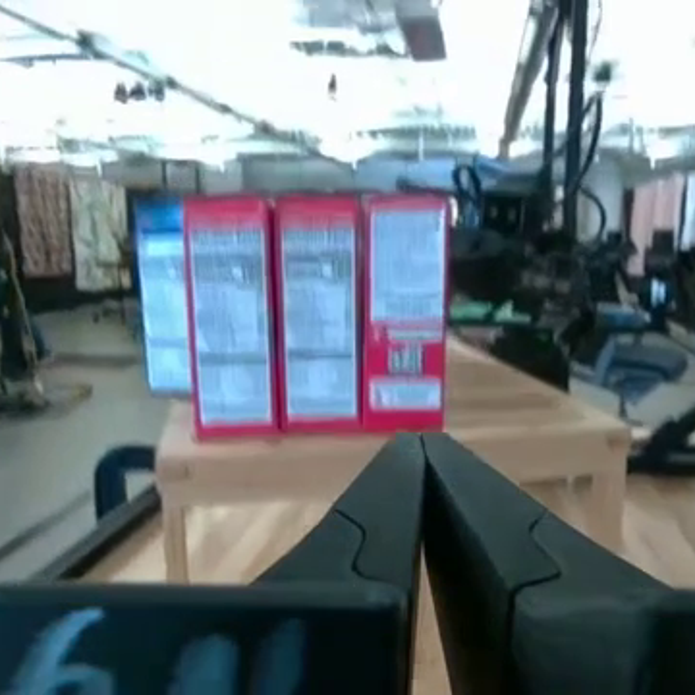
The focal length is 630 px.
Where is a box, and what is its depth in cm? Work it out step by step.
Pixel: (406, 219)
Opposite edges: (365, 312), (444, 312)
Size in the image = 444 - 365 = 79 px
True size: about 4.0 cm
Depth = focal length * true size / size in the image = 630 * 4.0 / 79 = 31.9 cm
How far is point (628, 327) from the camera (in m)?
1.947
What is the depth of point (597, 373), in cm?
292.9
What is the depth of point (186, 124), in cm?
463.2
